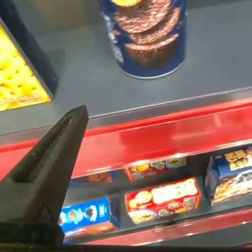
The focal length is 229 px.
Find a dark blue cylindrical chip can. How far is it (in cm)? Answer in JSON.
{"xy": [144, 35], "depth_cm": 16.1}
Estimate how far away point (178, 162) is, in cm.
53.7
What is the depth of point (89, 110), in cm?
18.5
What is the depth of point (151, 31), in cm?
16.0
